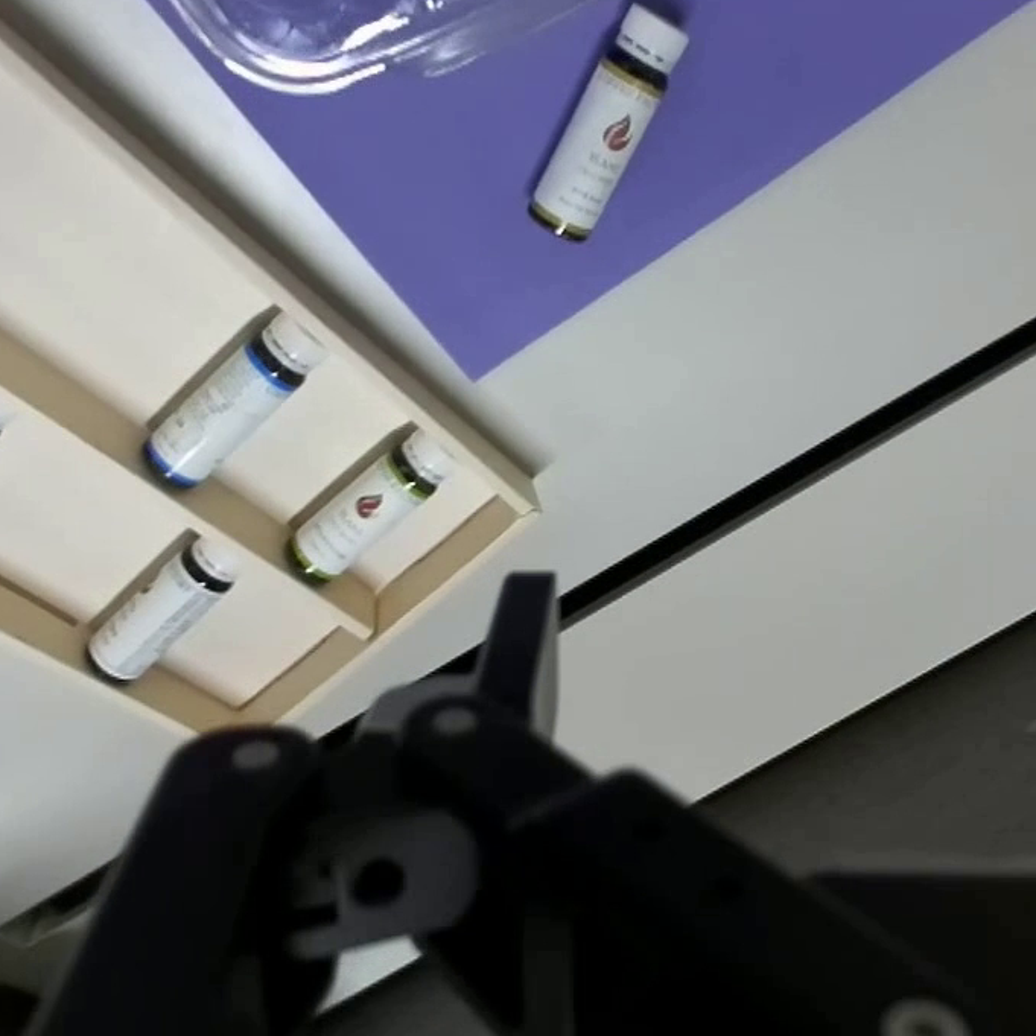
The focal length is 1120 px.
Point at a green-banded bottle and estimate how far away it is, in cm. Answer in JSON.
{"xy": [371, 505], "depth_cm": 42.7}
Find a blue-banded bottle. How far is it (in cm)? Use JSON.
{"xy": [227, 405], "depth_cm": 39.0}
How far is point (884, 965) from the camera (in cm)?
7.4
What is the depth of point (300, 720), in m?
0.501
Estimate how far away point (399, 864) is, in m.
0.114
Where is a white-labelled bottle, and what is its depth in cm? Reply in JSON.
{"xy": [155, 609], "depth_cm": 43.1}
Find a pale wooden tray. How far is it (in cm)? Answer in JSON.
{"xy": [63, 381], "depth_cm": 39.1}
